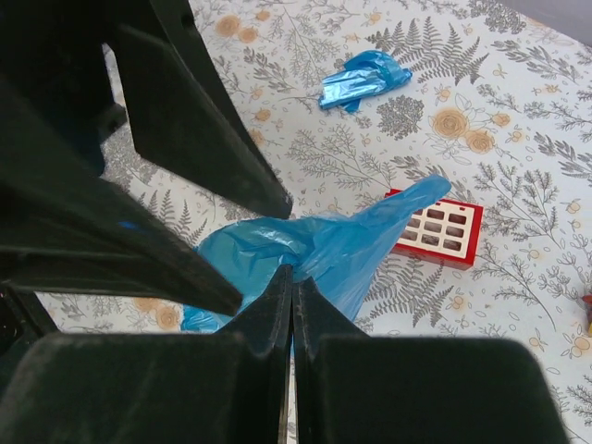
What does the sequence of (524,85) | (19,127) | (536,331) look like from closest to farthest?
1. (19,127)
2. (536,331)
3. (524,85)

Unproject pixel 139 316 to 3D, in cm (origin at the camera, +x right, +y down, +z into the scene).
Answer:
(-19.3, 11.1, 44.4)

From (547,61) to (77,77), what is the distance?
51.5 centimetres

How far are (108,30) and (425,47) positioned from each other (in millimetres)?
455

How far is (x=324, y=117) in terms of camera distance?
1.555 feet

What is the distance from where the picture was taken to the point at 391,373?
0.032 meters

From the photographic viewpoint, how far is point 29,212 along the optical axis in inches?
4.27

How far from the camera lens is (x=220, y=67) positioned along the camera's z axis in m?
0.530

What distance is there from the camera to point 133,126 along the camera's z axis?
153 mm

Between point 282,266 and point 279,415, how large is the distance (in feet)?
0.274

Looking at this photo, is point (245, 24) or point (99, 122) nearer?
point (99, 122)

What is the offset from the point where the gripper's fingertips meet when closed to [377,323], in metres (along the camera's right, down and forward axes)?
(0.089, 0.085, 0.241)

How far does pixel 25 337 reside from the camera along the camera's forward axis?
1.542ft

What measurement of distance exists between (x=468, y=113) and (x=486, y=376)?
0.474m

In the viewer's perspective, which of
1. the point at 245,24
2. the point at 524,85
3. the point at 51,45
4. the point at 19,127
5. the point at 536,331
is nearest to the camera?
the point at 19,127

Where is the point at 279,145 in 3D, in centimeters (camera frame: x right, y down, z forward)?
(-2.2, -10.5, 47.4)

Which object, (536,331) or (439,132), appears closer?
(536,331)

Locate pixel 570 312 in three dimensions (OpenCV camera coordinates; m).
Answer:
(0.274, 0.086, 0.359)

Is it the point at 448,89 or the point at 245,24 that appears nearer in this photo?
the point at 448,89

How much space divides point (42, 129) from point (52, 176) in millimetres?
11

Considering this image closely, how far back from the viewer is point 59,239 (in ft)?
0.356

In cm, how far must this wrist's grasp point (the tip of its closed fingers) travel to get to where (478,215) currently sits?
29.2

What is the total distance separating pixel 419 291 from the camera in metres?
0.392

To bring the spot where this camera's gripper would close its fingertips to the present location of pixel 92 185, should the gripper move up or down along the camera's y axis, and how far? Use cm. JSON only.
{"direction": "up", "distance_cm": 3.0}

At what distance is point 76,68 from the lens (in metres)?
0.126

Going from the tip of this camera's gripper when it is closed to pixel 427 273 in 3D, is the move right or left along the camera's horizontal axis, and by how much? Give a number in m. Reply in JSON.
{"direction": "right", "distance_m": 0.145}

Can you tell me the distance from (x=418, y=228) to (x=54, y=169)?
347mm
